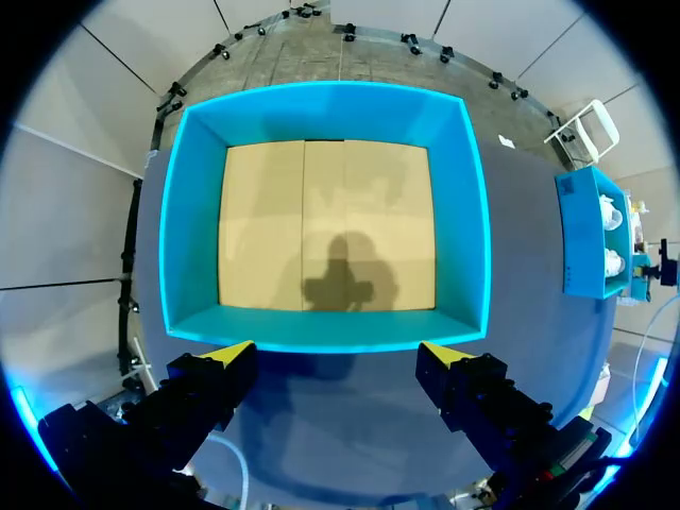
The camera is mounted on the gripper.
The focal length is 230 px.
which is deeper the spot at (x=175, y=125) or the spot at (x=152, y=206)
The spot at (x=175, y=125)
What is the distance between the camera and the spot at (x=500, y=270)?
34.5cm
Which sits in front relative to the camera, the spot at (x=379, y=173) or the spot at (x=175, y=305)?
The spot at (x=175, y=305)
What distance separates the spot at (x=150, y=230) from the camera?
33.9cm
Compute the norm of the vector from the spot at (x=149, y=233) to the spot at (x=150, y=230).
0.7cm
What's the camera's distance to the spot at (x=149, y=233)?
33.9cm
